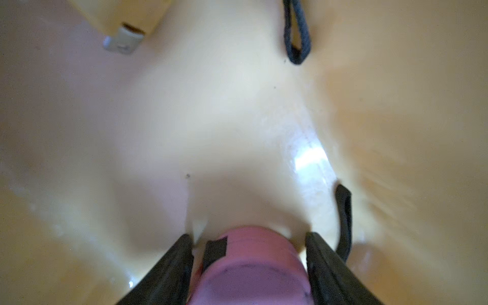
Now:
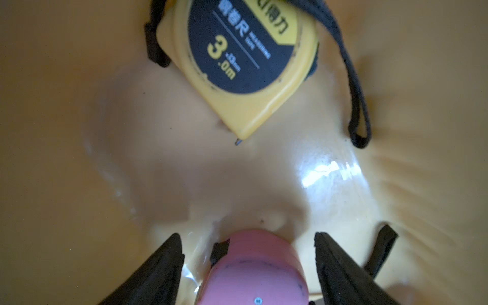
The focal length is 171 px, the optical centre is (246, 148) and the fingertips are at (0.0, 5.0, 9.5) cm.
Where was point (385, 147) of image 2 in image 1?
[330, 58]
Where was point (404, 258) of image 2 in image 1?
[363, 213]
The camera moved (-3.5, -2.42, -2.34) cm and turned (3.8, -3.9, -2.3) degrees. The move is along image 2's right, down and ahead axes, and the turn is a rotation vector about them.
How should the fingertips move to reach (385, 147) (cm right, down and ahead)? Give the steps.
Same point in image 1: (330, 58)
Lens distortion: small
With the camera's turn undone = (330, 58) rotated by (-3.8, 3.9, 2.3) degrees = (345, 73)
Shift in y = 73 − 147 = -74 px
Pixels from centre = 73 − 148 = -75 px
Depth = (focal length × move down − pixels from centre × move ahead) ÷ shift = (171 × (-2.42) − (-75) × (-2.34)) ÷ (-74) = (-413.82 − 175.5) ÷ (-74) = -589.32 ÷ (-74) = 8.0 cm
Right of the camera = (x − centre x) × depth ÷ focal length = (385 − 246) × 8.0 ÷ 171 = 6.5 cm
Down from the camera = (y − centre y) × depth ÷ focal length = (147 − 148) × 8.0 ÷ 171 = 0.0 cm
Offset = (right, down, depth) − fingertips = (6.5, 0.0, 8.0) − (0.0, 5.0, 9.5) = (6.5, -5.0, -1.5) cm
If I closed now, would that point be between the fingertips? no
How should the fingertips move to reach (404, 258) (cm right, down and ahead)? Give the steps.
Same point in image 1: (363, 213)
Lens distortion: small
With the camera's turn undone = (363, 213) rotated by (-3.8, 3.9, 2.3) degrees = (382, 235)
Shift in y = 235 − 258 = -23 px
Pixels from centre = 235 − 148 = 87 px
Depth = (focal length × move down − pixels from centre × move ahead) ÷ shift = (171 × (-2.42) − 87 × (-2.34)) ÷ (-23) = (-413.82 − (-203.58)) ÷ (-23) = -210.24 ÷ (-23) = 9.1 cm
Right of the camera ≈ 8.5 cm
Down from the camera ≈ 5.5 cm
Offset = (right, down, depth) − fingertips = (8.5, 5.5, 9.1) − (0.0, 5.0, 9.5) = (8.5, 0.5, -0.4) cm
If I closed now, would that point be between the fingertips? no
